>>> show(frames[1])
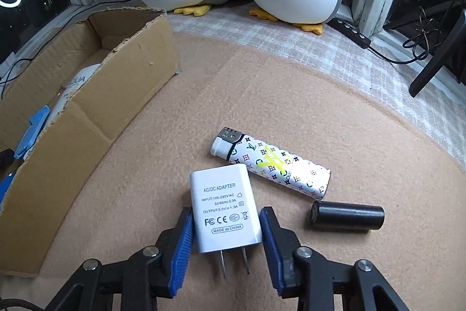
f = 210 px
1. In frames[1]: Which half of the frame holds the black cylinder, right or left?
Right.
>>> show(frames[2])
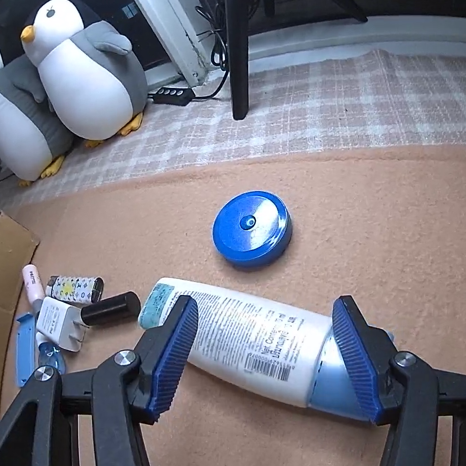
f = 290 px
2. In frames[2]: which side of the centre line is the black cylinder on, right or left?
Left.
